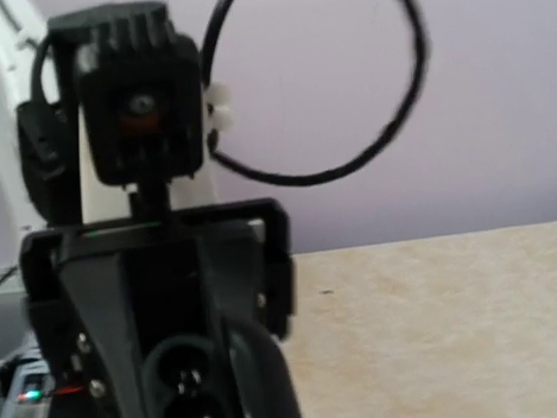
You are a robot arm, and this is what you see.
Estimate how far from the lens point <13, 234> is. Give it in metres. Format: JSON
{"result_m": 0.791}
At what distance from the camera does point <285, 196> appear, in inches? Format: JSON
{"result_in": 31.9}
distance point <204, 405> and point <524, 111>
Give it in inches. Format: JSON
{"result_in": 29.8}
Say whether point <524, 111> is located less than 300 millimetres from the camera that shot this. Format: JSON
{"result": false}
